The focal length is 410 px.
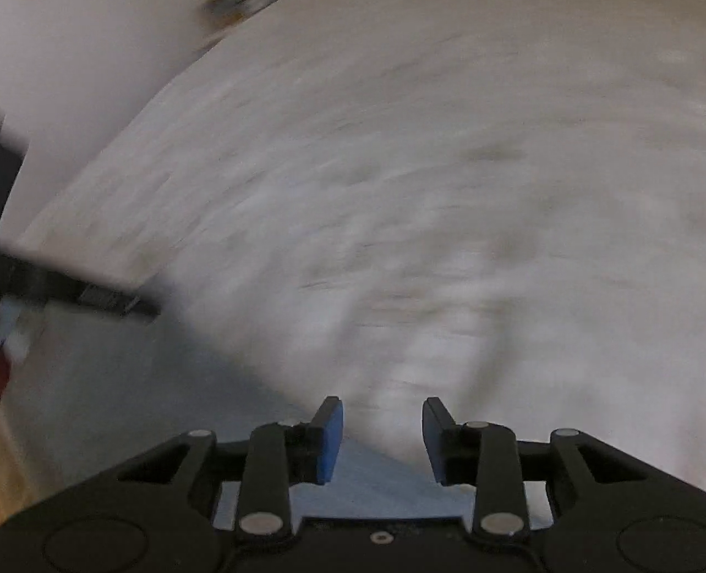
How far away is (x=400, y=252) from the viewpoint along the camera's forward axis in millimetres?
292

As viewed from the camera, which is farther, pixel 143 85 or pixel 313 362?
pixel 143 85

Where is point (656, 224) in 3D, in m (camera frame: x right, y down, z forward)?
(0.207, -0.047, 0.221)

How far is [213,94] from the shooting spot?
2.404ft

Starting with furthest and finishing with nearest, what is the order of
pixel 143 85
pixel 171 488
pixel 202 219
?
pixel 143 85 → pixel 202 219 → pixel 171 488

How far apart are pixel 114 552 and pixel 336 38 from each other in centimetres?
80.7

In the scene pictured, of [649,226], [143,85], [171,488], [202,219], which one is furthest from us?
[143,85]

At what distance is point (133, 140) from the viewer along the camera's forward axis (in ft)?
2.474

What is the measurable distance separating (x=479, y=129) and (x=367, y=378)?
250 mm

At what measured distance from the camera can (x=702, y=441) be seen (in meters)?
0.140

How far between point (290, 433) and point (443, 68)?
481mm

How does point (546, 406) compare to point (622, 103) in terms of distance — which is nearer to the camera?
point (546, 406)

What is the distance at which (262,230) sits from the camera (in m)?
0.370

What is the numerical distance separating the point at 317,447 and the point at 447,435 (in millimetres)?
32

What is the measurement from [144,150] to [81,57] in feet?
4.036

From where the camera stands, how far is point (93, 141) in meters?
1.412

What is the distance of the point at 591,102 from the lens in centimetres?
31.7

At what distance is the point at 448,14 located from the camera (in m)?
0.574

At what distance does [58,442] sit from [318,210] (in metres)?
0.339

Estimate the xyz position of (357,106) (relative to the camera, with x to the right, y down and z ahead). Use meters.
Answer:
(0.003, -0.213, 0.450)

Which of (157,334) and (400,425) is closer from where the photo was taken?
(400,425)

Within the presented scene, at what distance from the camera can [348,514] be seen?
0.194m

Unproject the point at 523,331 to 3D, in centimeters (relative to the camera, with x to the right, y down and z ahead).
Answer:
(9.8, 2.5, 22.0)
